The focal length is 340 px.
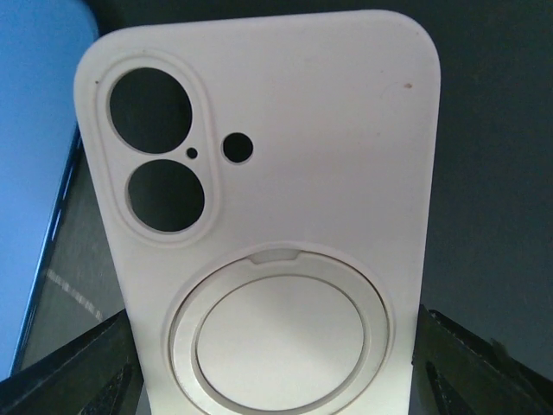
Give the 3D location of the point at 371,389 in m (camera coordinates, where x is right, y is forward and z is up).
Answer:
(0.026, 0.092, -0.049)

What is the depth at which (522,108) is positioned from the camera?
0.390 ft

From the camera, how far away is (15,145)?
89 millimetres

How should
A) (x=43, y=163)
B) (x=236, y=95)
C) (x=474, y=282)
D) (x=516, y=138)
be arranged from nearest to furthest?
(x=236, y=95)
(x=43, y=163)
(x=516, y=138)
(x=474, y=282)

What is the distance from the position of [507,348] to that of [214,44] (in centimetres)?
19.2

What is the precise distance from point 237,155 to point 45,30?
0.186 ft

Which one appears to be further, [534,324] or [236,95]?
[534,324]

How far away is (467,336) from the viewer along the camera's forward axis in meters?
0.07

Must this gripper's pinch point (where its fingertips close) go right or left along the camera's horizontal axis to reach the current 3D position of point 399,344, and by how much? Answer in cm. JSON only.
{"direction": "right", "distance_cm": 3.2}

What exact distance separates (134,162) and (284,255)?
3.8 cm

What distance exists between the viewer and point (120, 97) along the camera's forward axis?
8.1cm

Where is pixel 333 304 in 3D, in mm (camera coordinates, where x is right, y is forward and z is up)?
(14, 84, -23)

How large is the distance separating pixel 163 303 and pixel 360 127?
0.06 m

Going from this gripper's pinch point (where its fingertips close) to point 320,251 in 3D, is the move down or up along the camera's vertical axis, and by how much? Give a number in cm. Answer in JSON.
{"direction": "up", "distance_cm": 2.4}

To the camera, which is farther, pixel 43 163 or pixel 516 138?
pixel 516 138

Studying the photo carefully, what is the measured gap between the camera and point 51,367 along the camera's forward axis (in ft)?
0.20

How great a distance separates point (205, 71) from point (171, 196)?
3.6 cm

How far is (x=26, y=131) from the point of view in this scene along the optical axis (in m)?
0.09

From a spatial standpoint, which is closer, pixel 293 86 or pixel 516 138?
pixel 293 86

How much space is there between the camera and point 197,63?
0.215 ft

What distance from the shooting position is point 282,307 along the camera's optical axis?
8.3 cm

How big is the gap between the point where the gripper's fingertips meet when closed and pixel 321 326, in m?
0.01

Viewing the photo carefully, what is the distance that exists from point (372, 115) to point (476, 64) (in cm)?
6.6

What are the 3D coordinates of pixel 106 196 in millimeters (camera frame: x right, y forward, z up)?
(-36, 71, 3)

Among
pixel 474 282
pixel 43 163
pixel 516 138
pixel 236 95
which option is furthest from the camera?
pixel 474 282

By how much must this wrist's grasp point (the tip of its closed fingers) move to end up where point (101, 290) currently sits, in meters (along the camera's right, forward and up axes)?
(-0.062, 0.022, 0.005)

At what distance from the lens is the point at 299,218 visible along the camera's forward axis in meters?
0.08
